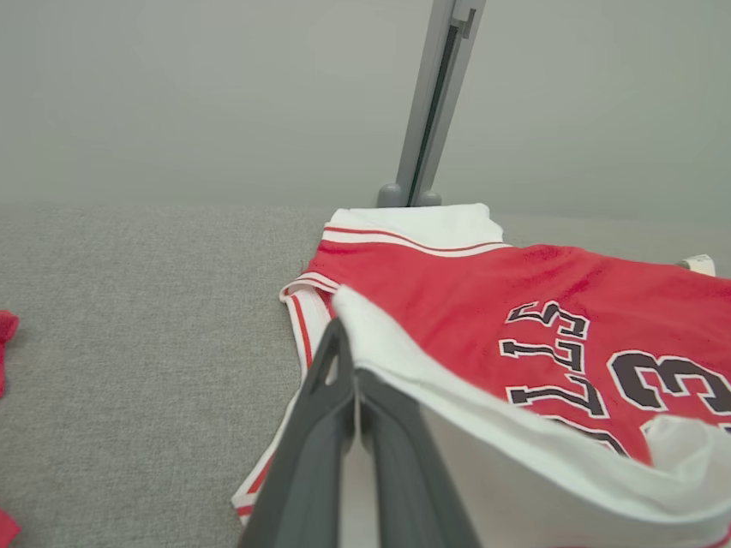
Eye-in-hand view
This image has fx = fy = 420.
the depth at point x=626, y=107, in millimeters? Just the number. 680
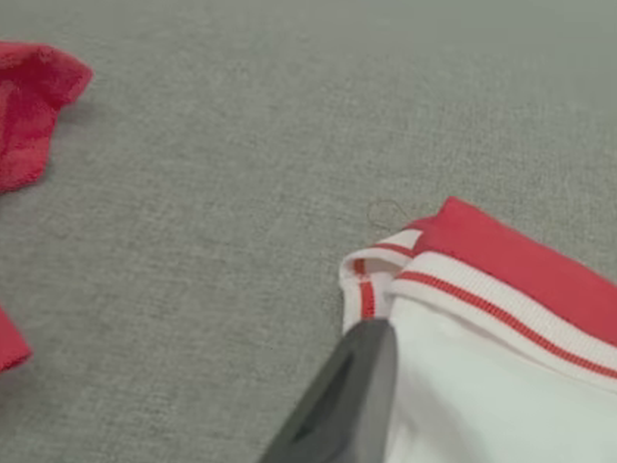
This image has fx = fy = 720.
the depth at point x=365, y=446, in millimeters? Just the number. 89
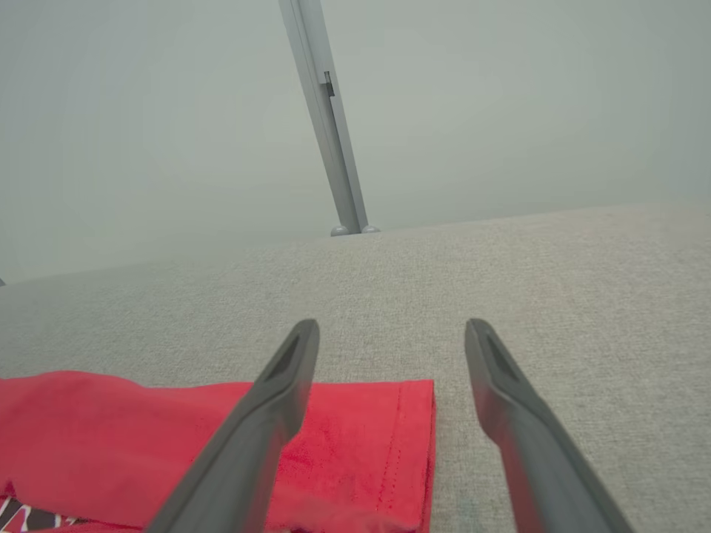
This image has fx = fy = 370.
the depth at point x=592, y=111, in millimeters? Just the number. 546
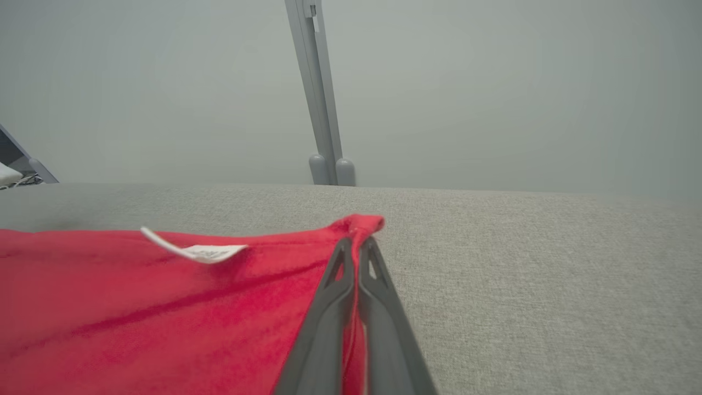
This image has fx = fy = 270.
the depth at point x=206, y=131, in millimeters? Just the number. 629
